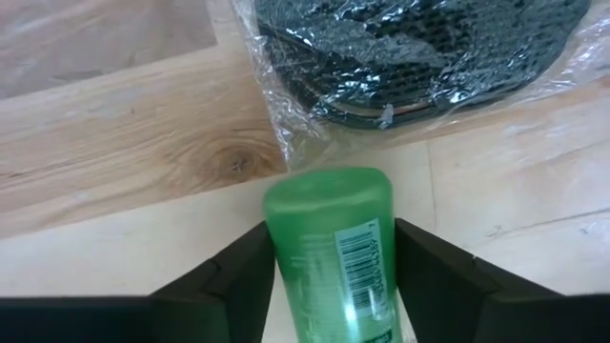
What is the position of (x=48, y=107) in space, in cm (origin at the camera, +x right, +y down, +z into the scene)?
(-8.1, -2.1, 9.5)

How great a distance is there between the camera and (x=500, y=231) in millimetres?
119

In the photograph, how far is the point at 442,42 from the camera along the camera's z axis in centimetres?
9.0

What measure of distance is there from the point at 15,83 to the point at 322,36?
93 millimetres

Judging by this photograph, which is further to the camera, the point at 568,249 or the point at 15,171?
the point at 568,249

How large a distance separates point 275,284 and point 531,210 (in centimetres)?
10.3

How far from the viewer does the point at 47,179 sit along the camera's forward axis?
0.103m

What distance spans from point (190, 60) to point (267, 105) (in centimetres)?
2.7

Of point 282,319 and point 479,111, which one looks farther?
point 282,319

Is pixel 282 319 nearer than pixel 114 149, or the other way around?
pixel 114 149

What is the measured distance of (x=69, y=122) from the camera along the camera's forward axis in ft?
0.319

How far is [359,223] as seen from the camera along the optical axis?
83 millimetres

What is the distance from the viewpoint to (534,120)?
10.5 cm

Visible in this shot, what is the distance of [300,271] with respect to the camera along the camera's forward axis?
0.087 meters

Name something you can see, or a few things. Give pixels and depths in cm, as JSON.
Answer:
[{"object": "bright green bottle", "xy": [333, 238], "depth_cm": 8.3}]

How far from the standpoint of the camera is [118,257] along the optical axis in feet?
0.375

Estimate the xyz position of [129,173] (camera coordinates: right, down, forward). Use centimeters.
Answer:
(-6.0, 0.0, 10.4)

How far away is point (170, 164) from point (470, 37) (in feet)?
0.334
